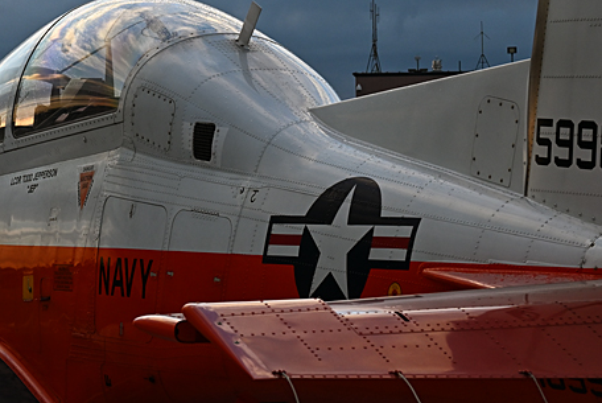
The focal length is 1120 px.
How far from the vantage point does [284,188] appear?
213 inches

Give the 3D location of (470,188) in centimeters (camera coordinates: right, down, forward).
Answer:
(74, -6, 493)

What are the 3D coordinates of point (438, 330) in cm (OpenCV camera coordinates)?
(46, 43, 376)

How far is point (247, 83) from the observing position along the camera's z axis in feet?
19.9

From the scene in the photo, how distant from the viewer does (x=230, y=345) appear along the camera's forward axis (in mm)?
3426

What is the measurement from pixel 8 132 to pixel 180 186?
1.92 m

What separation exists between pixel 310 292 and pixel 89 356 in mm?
1670

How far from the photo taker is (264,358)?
3415 millimetres

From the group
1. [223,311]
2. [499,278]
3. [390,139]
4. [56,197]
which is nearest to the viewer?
[223,311]

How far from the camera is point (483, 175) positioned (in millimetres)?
4986

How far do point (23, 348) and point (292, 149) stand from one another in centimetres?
229

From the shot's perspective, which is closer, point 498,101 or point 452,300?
point 452,300

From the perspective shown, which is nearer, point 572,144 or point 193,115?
point 572,144

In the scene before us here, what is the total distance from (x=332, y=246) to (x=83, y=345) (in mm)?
1851

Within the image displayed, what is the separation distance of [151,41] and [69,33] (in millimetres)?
747

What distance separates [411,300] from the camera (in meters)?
4.04

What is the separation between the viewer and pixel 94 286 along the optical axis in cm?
614

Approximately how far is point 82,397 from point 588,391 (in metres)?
3.27

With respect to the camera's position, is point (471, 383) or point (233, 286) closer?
point (471, 383)

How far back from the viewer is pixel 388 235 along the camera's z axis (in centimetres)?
492

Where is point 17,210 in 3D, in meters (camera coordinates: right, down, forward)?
(-1.78, 0.06, 6.92)

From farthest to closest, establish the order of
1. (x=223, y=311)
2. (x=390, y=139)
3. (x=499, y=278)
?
(x=390, y=139) → (x=499, y=278) → (x=223, y=311)

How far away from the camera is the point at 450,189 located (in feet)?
16.2
